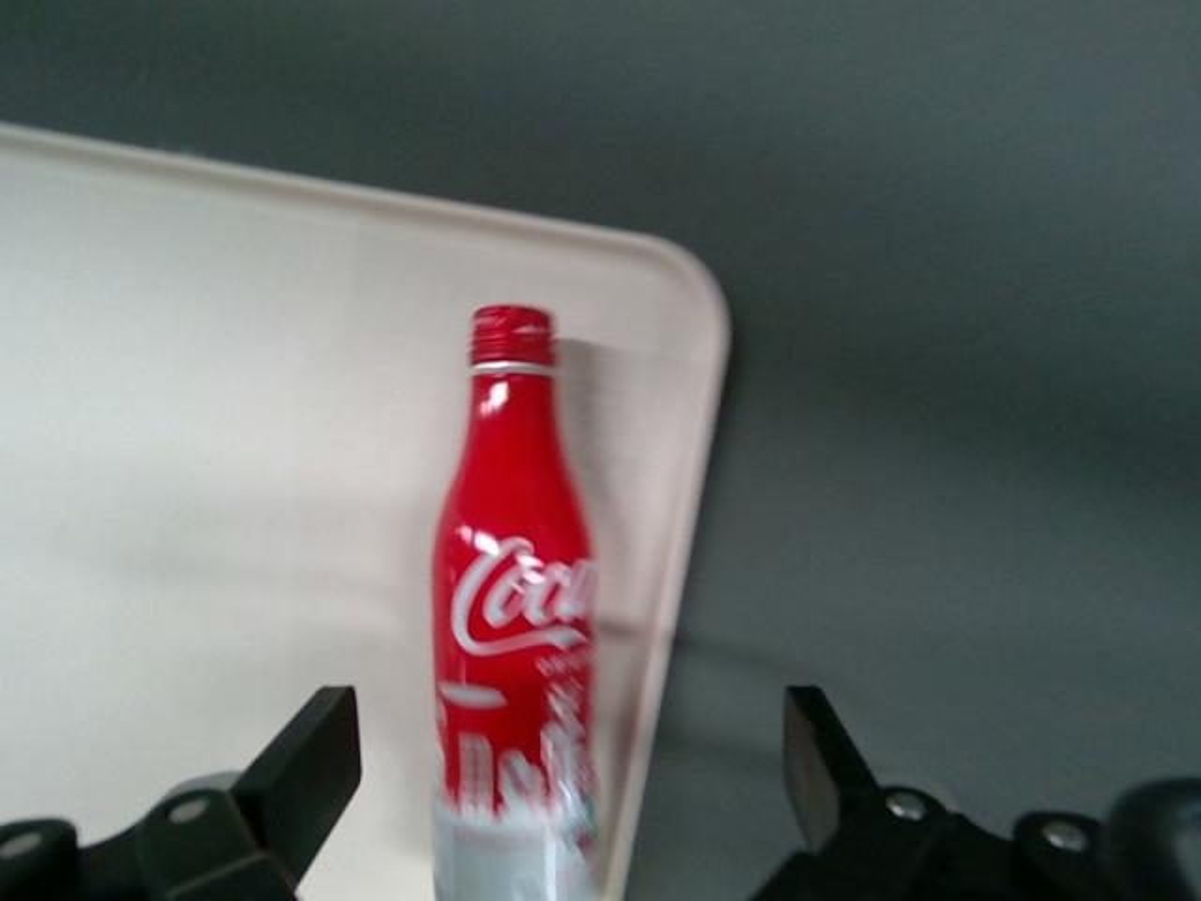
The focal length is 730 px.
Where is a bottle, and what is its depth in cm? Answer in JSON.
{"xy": [515, 573], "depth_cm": 22.0}
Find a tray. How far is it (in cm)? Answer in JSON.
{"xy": [235, 342], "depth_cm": 28.1}
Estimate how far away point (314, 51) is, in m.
0.285
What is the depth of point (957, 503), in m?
0.270
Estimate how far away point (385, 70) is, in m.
0.284
